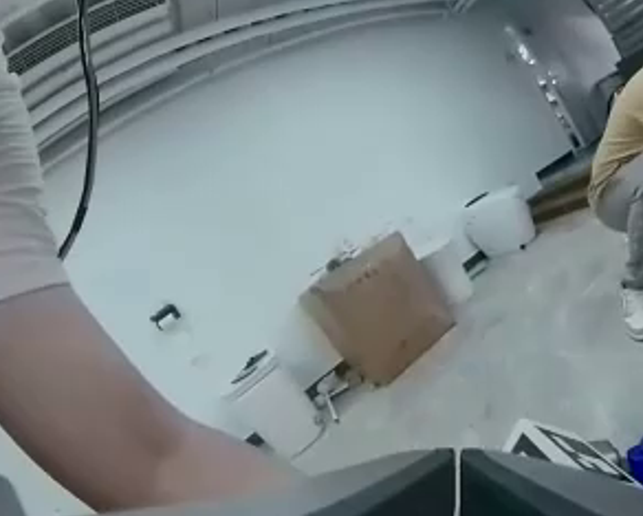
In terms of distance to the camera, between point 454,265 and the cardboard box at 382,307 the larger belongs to point 454,265.
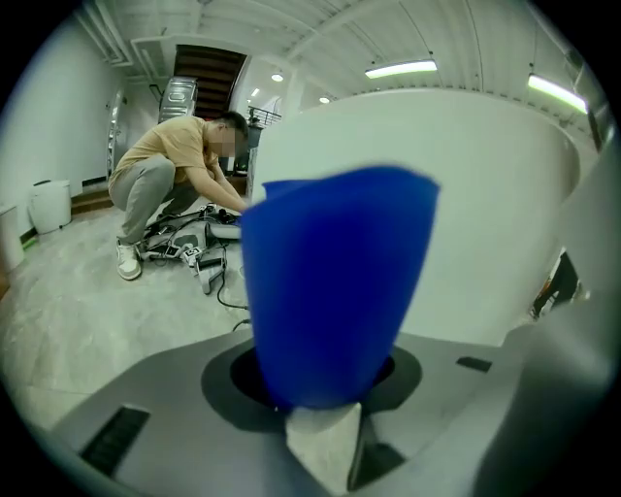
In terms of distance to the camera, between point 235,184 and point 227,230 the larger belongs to point 235,184.
